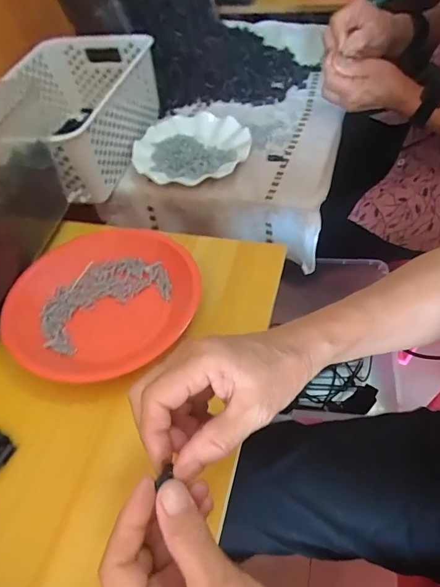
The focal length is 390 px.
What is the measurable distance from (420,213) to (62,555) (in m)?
0.658

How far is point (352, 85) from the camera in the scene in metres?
0.610

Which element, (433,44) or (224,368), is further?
(433,44)

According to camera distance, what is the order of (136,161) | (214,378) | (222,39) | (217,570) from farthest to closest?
(222,39) > (136,161) > (214,378) > (217,570)

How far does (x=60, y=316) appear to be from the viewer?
0.423m

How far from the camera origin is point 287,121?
2.313 feet

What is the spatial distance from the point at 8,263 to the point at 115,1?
1.665 feet

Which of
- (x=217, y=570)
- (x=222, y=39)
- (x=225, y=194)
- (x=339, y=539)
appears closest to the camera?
(x=217, y=570)

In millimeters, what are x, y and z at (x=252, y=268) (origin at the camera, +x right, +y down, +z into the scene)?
(42, -29, 501)

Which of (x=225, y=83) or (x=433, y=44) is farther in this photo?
(x=225, y=83)

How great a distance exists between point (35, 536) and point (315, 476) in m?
0.233

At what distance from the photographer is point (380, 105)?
61.5cm

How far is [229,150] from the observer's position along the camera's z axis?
25.71 inches

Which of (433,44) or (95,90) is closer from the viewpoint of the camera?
(433,44)

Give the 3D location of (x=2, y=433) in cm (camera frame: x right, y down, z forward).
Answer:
(-19.0, 12.4, 34.5)

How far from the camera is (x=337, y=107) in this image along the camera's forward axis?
68.3 cm

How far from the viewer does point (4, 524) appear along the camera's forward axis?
29.9 cm

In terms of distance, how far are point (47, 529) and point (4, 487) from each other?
54mm

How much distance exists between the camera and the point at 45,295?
440 mm

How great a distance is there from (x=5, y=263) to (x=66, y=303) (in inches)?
2.92

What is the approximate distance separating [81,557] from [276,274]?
360 mm

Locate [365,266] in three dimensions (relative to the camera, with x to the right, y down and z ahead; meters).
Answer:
(0.255, -0.044, 0.678)

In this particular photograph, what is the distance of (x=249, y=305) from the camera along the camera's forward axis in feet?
1.727
